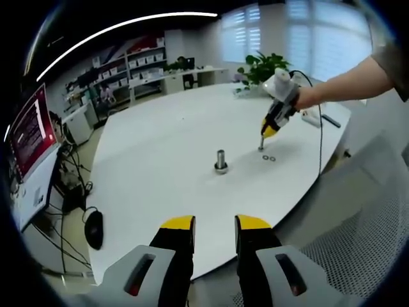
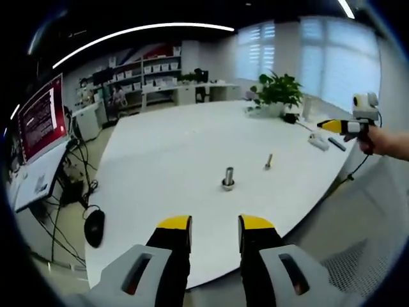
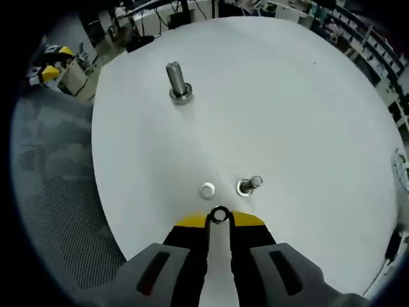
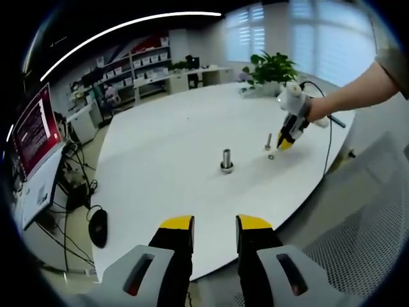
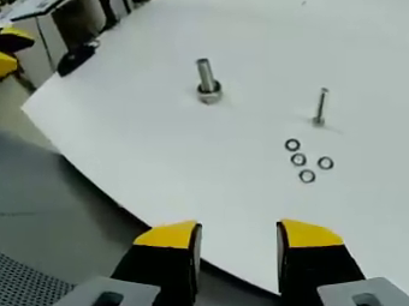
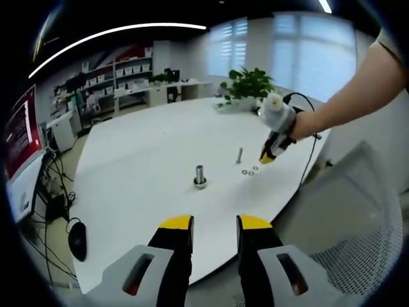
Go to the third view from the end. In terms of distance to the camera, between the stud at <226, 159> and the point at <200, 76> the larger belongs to the point at <200, 76>.
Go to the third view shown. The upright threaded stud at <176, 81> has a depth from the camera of 16.5 centimetres.
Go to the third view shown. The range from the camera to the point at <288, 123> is 18.2 centimetres.
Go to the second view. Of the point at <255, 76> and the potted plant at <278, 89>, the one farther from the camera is the point at <255, 76>.
